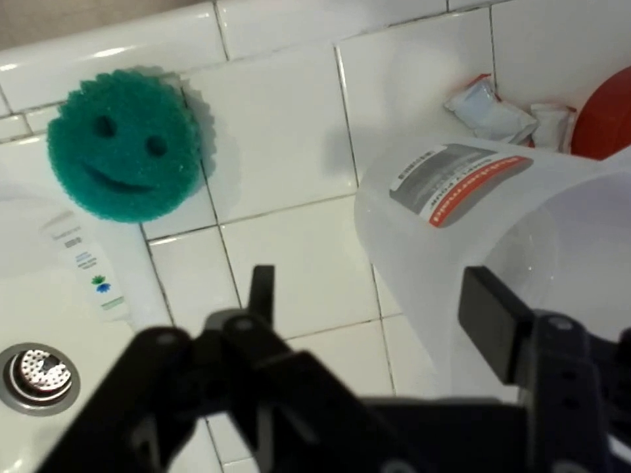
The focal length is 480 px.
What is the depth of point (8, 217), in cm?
54.2
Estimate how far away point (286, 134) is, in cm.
35.1
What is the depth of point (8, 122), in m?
0.337
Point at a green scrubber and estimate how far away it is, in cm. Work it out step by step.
Position in the image: (122, 132)
Opposite edges: (95, 78), (155, 218)
Size in pixels = √((155 - 95)² + (218 - 78)²) = 152 px
Real size ≈ 9.4 cm
Depth = focal length · real size / size in pixels = 480 · 9.4 / 152 = 29.7 cm
